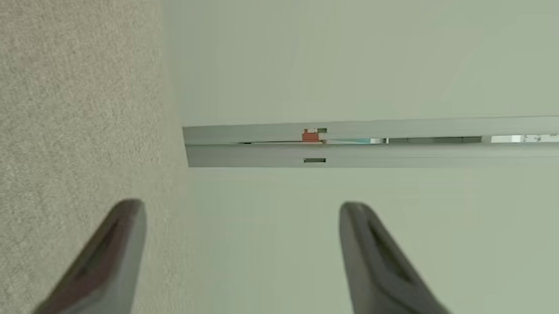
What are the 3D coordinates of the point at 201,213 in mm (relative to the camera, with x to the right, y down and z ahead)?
(-135, 100, 848)

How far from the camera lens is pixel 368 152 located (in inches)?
31.05

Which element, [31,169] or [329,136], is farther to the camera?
[329,136]

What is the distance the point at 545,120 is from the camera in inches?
29.55

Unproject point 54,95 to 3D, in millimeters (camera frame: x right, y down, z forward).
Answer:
(-103, -29, 219)

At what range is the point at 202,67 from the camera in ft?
2.42

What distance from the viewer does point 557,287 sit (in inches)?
34.25

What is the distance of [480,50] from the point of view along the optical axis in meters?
0.71

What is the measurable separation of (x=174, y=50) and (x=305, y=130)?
23.2cm

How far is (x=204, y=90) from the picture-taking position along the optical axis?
755 millimetres

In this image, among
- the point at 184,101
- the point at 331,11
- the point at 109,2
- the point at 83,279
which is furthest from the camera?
the point at 184,101

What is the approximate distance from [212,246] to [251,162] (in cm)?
18.4

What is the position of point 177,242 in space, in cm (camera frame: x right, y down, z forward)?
(-8.6, 7.2, 40.8)

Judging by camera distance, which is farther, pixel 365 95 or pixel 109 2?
pixel 365 95

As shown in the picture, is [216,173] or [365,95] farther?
[216,173]

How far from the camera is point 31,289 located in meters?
0.20

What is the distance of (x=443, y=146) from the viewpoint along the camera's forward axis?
0.78m

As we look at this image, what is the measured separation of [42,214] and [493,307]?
87.4 centimetres

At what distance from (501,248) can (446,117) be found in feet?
0.84

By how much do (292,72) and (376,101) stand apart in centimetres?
13.0

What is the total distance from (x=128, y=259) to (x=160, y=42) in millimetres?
315

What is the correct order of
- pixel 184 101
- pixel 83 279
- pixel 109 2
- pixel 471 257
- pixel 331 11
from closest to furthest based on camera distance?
pixel 83 279, pixel 109 2, pixel 331 11, pixel 184 101, pixel 471 257

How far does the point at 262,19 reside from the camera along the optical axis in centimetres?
70.6
